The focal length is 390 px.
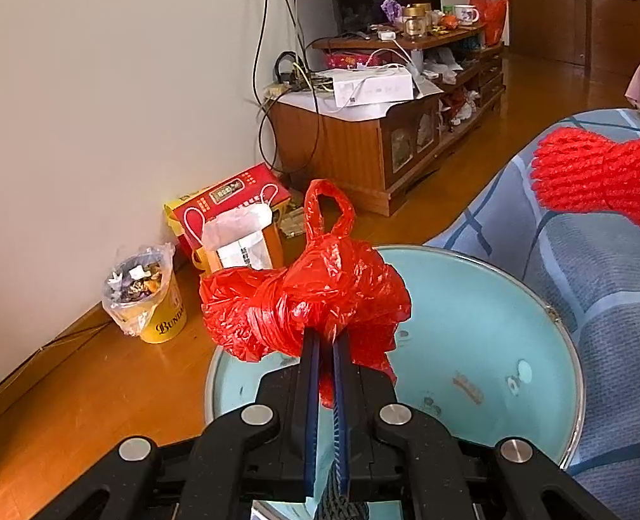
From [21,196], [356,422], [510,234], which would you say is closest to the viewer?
[356,422]

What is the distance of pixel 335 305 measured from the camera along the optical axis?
12.4 centimetres

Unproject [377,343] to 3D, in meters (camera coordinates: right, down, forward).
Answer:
(0.020, 0.029, 0.134)

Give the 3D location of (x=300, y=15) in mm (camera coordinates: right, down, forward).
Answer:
(-78, -954, 1320)

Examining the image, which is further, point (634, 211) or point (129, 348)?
point (129, 348)

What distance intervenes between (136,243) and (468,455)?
1.261 metres

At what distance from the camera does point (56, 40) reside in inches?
29.12

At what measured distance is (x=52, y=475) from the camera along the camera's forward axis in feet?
2.362

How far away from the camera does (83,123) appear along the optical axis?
0.903 metres

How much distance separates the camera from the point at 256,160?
4.717 feet

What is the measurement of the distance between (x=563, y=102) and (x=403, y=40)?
1667 millimetres

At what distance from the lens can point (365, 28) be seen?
1.392 meters

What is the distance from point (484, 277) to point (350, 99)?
955mm

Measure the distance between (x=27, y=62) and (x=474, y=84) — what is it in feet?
6.184

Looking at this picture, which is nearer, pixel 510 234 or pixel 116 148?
pixel 510 234

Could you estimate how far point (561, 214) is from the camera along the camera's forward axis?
0.906ft

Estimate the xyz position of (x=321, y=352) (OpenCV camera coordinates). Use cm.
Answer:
(0.0, 2.8, 11.4)

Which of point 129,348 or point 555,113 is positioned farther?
point 555,113

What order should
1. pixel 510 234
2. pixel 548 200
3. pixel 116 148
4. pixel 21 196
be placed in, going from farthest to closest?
pixel 116 148
pixel 21 196
pixel 510 234
pixel 548 200

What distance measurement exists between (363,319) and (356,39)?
57.91 inches

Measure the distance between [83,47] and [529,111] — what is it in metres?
2.305

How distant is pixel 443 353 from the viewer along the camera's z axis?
1.056ft

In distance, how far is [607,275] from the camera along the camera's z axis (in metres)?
0.216
